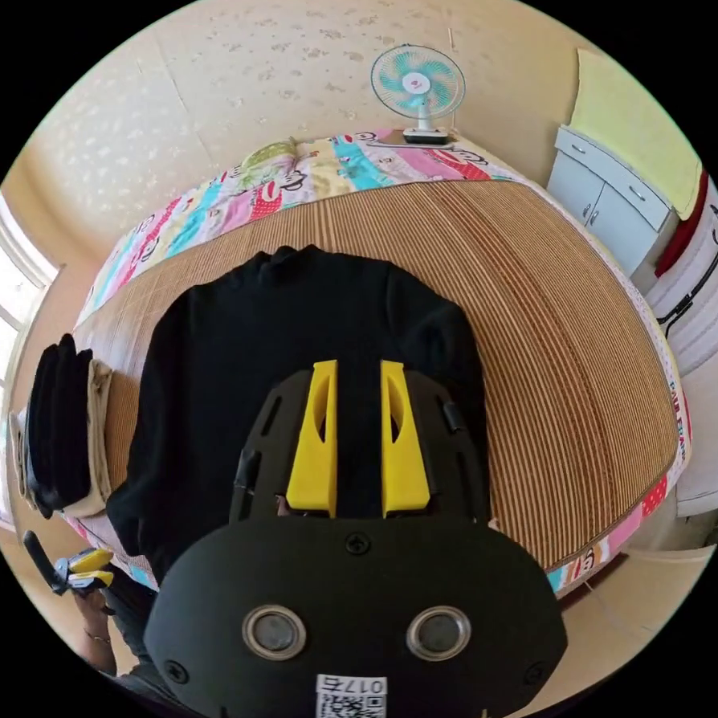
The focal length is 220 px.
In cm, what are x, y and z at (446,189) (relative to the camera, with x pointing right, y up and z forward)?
(22.3, 43.8, 46.1)

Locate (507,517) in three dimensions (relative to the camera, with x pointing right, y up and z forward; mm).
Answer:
(178, -185, 188)

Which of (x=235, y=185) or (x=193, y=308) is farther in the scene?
(x=235, y=185)

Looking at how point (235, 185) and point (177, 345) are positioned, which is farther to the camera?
point (235, 185)

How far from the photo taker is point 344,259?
0.351 meters

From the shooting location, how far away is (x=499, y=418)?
0.240 meters

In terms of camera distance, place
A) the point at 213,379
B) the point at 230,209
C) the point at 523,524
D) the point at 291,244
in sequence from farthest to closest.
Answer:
the point at 230,209 → the point at 291,244 → the point at 213,379 → the point at 523,524

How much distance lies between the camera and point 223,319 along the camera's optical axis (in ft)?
1.151

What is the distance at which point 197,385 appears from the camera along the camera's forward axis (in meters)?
0.306

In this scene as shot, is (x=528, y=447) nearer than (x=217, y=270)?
Yes

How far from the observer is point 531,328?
28.1cm

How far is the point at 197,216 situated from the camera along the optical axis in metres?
0.638

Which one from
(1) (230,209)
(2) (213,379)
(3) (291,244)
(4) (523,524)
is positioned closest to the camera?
(4) (523,524)

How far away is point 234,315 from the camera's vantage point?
34.7 cm

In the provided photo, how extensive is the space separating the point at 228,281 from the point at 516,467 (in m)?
0.560

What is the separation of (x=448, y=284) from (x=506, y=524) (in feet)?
1.139

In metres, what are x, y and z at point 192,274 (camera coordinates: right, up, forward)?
(-0.421, 0.220, 0.455)

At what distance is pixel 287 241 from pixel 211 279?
7.53 inches

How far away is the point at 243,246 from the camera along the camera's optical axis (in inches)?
18.16

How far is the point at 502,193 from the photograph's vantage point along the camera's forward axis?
1.433ft

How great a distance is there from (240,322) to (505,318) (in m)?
0.418

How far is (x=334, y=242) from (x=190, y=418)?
406 millimetres

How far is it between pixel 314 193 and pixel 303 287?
40.1cm
